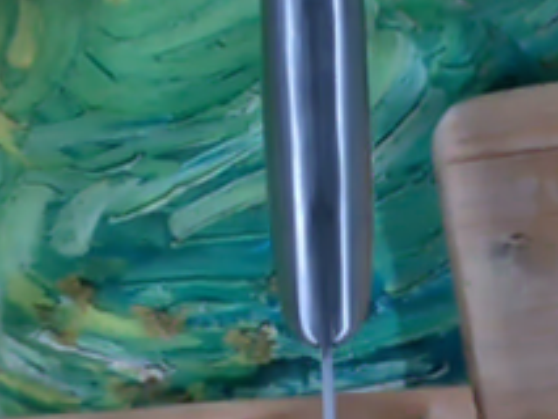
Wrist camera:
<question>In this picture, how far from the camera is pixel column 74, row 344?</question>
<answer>Approx. 0.321 metres.</answer>
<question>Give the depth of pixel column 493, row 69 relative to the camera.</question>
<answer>Approx. 0.322 metres.</answer>
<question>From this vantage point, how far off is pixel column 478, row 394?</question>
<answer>Approx. 0.299 metres.</answer>
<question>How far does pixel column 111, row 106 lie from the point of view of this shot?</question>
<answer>Approx. 0.332 metres.</answer>
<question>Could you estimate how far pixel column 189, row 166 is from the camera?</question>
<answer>Approx. 0.326 metres.</answer>
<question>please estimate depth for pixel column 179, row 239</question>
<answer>Approx. 0.323 metres.</answer>
